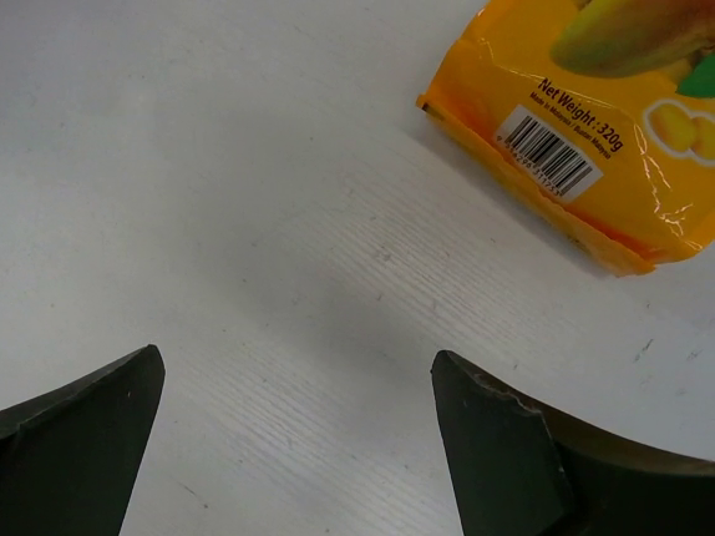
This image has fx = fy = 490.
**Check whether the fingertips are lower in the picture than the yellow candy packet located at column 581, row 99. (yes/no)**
yes

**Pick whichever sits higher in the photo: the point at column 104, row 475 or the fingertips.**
the fingertips

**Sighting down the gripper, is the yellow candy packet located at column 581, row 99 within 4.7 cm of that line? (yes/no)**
no

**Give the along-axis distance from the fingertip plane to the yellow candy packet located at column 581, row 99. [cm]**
approx. 10.4 cm

